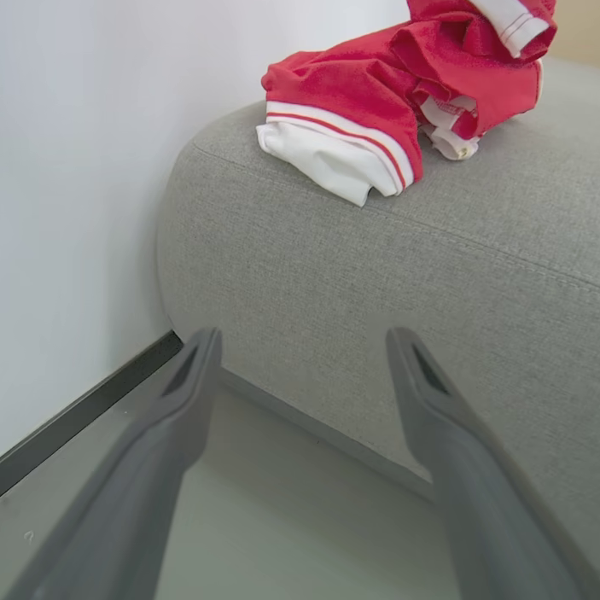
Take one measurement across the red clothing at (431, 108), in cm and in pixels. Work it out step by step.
Actual span ~ 11.2 cm
Endpoints: (385, 29), (462, 160)
Span in pixels = sqrt((462 - 385)**2 + (160 - 29)**2) = 152 px
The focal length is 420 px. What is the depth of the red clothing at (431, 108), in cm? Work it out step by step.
Distance from the camera = focal length * actual span / span in pixels = 420 * 11.2 / 152 = 30.9 cm
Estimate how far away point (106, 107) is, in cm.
36.9
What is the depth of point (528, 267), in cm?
26.6
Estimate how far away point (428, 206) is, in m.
0.29
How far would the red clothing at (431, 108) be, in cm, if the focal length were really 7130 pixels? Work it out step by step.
Distance from the camera = focal length * actual span / span in pixels = 7130 * 11.2 / 152 = 525.4 cm
